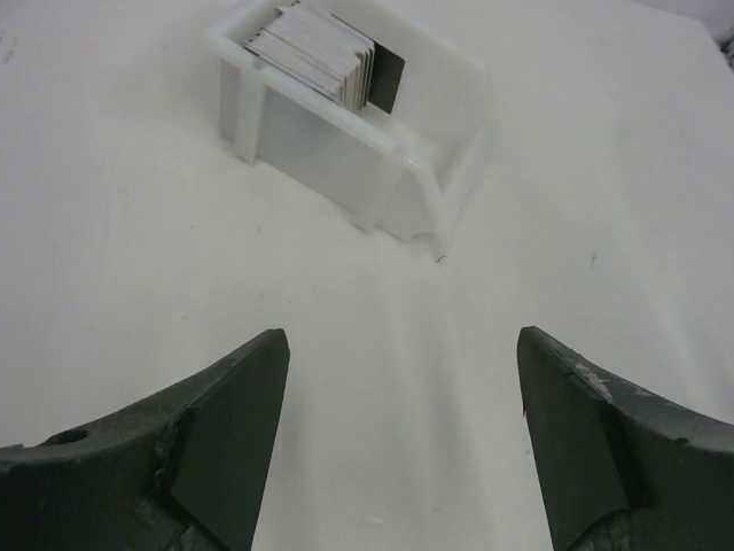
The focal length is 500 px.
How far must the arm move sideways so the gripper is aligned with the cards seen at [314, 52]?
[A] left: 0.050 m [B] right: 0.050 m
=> [A]
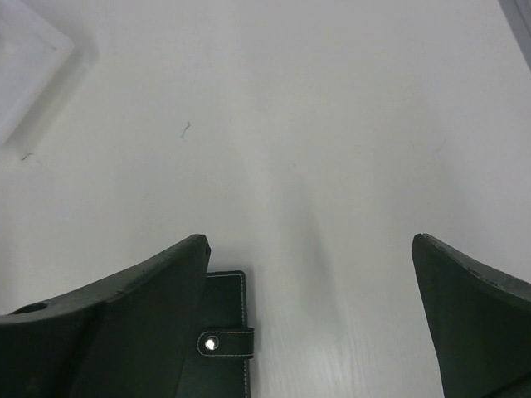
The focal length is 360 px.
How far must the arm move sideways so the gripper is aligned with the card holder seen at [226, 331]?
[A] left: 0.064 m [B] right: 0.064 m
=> [A]
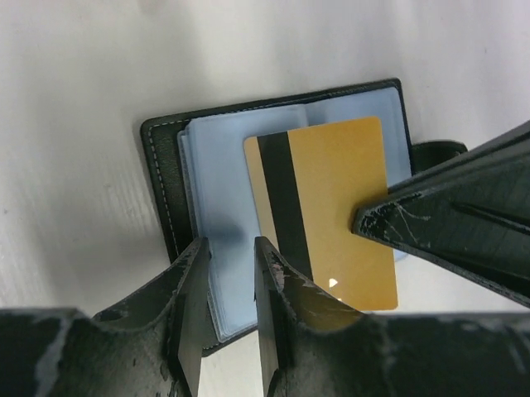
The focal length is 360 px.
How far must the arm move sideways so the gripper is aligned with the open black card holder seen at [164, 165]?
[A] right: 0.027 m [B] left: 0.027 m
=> [B]
